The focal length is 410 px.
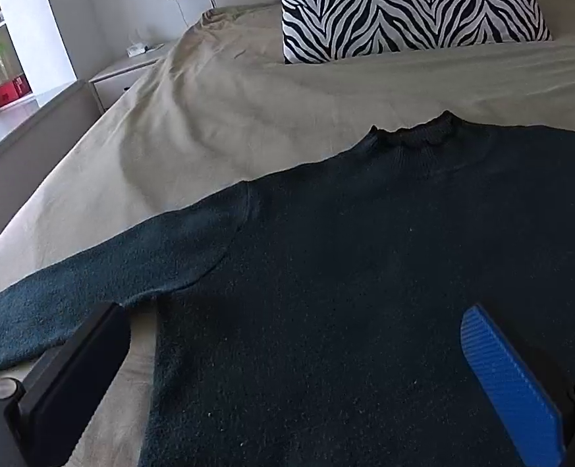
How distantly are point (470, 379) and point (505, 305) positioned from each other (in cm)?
6.2

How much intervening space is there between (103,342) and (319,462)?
159 millimetres

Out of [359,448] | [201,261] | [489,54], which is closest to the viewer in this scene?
[359,448]

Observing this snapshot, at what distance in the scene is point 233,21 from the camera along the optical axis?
4.913 feet

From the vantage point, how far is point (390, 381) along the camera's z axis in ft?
0.76

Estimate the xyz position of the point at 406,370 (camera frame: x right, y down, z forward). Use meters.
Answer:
(0.073, 0.087, 0.235)

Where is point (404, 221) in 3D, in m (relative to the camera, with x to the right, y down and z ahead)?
(0.101, -0.009, 0.339)

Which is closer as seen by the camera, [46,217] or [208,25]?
[46,217]

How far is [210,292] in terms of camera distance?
1.047ft

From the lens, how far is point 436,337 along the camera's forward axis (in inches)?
9.75

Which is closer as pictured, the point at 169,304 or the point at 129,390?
the point at 129,390

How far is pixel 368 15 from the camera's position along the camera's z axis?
743mm

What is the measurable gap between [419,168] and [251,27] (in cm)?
112.0

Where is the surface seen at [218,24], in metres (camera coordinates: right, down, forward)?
(-0.295, -0.866, 1.515)

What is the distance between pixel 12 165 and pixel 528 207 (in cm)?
159.4

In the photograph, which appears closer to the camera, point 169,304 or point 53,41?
point 169,304

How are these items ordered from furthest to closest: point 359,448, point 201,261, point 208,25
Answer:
point 208,25 → point 201,261 → point 359,448

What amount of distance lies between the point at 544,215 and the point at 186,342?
0.30 m

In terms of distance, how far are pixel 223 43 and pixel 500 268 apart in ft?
3.73

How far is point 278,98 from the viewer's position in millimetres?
646

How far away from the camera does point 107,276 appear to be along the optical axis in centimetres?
35.7

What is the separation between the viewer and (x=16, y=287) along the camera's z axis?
38.0 centimetres

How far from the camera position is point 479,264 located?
279 millimetres
